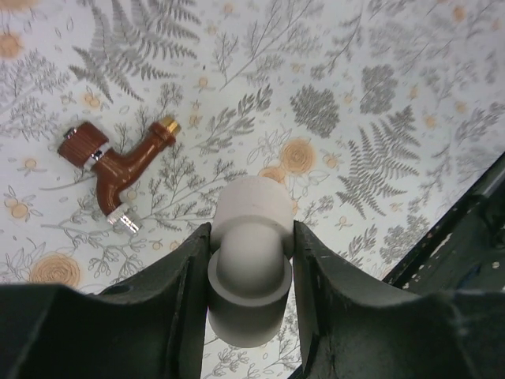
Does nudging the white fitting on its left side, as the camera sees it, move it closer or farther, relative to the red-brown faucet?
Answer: farther
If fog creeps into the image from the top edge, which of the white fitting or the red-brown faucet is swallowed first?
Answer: the red-brown faucet
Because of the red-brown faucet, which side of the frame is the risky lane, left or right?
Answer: left
